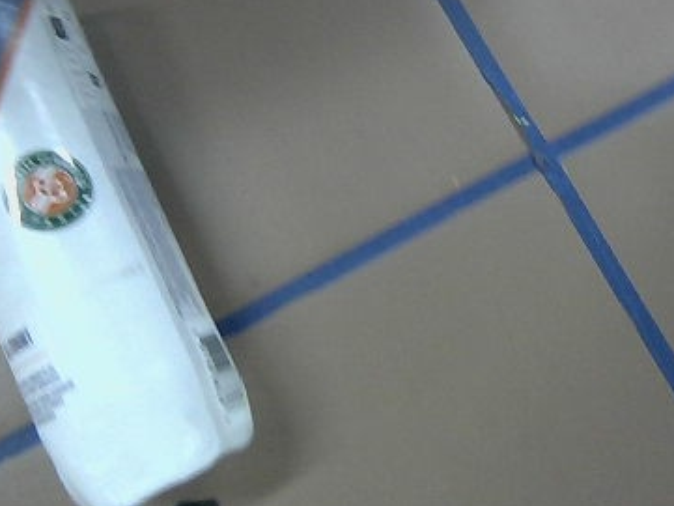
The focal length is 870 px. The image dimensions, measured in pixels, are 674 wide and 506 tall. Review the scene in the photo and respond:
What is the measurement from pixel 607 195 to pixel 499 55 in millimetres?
86

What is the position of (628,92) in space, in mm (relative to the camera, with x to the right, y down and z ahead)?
(143, -79, 413)

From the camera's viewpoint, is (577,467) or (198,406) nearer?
(198,406)

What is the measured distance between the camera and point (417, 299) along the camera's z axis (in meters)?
0.396

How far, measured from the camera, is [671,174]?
409 millimetres

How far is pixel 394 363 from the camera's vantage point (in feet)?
1.286

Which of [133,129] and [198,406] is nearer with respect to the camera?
[198,406]

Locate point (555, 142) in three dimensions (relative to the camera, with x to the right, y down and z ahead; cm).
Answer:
(10.5, -5.3, 40.8)

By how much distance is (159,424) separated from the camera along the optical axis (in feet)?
1.028

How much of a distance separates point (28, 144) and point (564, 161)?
0.773 ft

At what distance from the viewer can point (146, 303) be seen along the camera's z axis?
31.8 cm

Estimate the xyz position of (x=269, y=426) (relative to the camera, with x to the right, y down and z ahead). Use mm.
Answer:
(-29, 75, 386)

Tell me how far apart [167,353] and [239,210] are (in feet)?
0.323

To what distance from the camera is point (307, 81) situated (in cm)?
40.5

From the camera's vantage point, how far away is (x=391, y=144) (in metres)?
0.403

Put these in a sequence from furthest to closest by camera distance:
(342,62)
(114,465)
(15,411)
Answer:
(342,62)
(15,411)
(114,465)

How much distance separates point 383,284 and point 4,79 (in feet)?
0.580

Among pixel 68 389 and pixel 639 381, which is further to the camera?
pixel 639 381

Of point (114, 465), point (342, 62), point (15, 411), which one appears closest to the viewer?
point (114, 465)

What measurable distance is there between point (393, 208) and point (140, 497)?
165 millimetres

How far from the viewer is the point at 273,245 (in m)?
0.395

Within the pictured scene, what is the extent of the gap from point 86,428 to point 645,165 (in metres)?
0.274

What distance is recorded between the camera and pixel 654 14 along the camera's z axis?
0.418 metres
